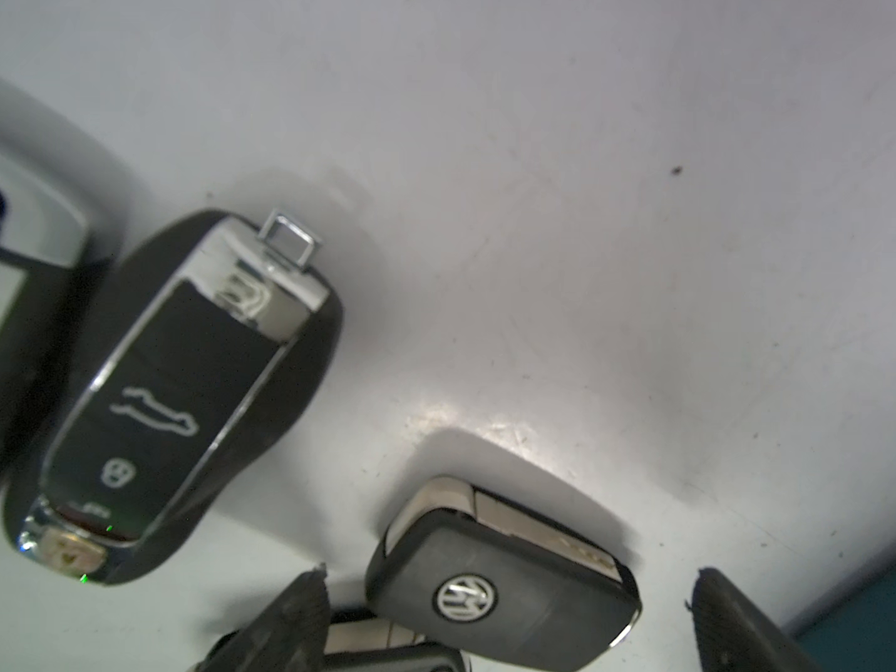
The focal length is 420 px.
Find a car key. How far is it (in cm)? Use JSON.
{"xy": [483, 575], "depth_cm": 9.0}
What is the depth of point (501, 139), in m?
0.069
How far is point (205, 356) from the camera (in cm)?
6.2
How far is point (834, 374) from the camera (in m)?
0.097
